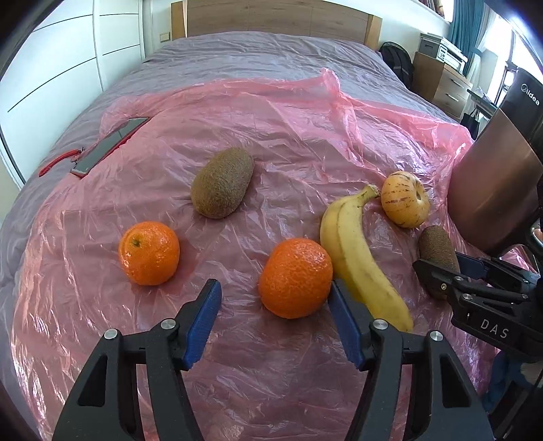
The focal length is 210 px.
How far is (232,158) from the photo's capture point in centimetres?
16.3

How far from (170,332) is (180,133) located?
21.1 centimetres

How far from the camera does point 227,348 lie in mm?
107

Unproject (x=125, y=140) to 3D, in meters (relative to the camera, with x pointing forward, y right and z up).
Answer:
(0.235, -0.221, 0.133)

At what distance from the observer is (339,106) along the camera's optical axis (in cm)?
24.2

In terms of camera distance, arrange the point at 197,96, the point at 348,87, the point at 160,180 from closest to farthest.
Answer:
the point at 160,180 → the point at 197,96 → the point at 348,87

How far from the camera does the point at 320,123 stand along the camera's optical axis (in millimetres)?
219

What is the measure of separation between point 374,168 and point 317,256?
139 millimetres

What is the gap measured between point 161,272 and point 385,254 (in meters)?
0.163

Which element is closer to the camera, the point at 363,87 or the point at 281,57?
the point at 363,87

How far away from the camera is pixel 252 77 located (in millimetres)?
359

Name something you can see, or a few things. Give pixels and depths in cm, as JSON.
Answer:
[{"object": "banana", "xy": [360, 258], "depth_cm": 11.9}]

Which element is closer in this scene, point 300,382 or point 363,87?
point 300,382

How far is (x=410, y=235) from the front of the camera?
0.524 ft

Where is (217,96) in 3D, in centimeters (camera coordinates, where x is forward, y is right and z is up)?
(25.2, -7.9, 19.3)

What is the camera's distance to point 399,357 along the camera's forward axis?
4.9cm

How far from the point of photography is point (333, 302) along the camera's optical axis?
9.7 cm

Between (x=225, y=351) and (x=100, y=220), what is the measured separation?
5.84 inches
